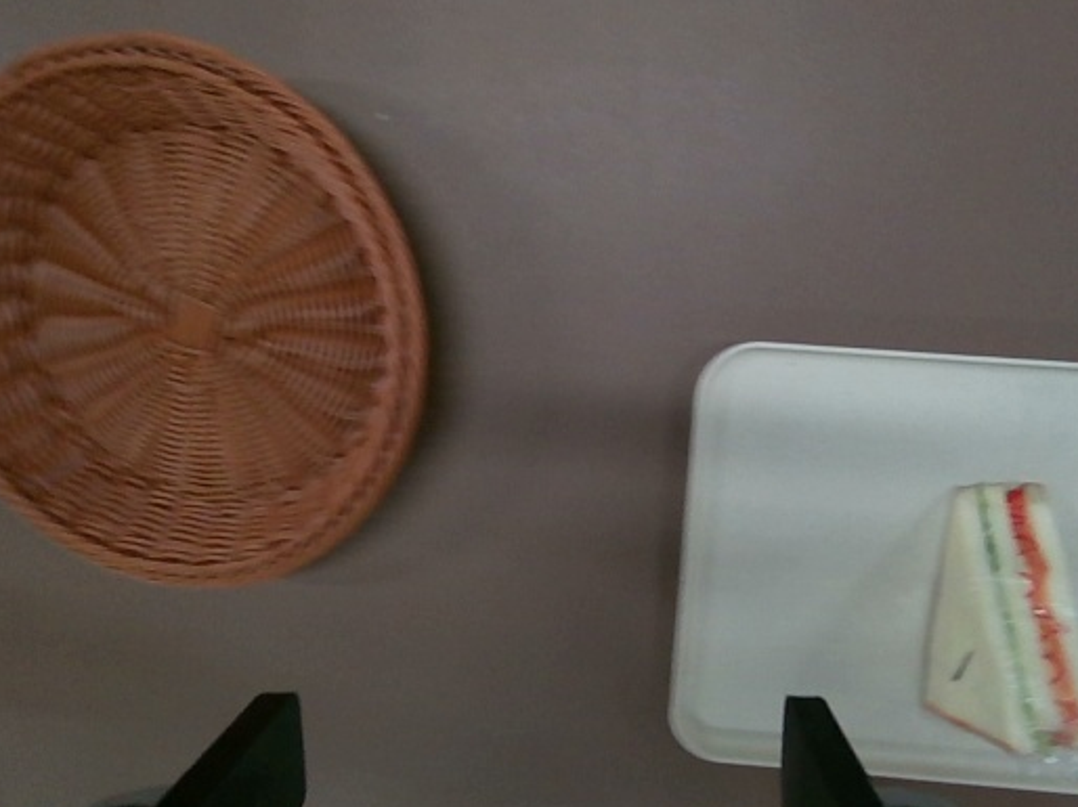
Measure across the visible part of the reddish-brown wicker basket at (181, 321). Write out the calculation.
Actual size ≈ 28.6 cm
Opposite edges: (180, 40), (180, 581)
Apparent size = 581 − 40 = 541 px
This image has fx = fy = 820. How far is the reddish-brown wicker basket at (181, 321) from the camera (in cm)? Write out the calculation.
Depth = focal length × actual size / apparent size = 820 × 28.6 / 541 = 43.3 cm
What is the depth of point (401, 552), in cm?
50.8
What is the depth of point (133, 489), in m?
0.493
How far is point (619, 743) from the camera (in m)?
0.527
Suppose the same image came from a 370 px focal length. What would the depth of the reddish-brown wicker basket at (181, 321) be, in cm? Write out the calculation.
Depth = focal length × actual size / apparent size = 370 × 28.6 / 541 = 19.6 cm
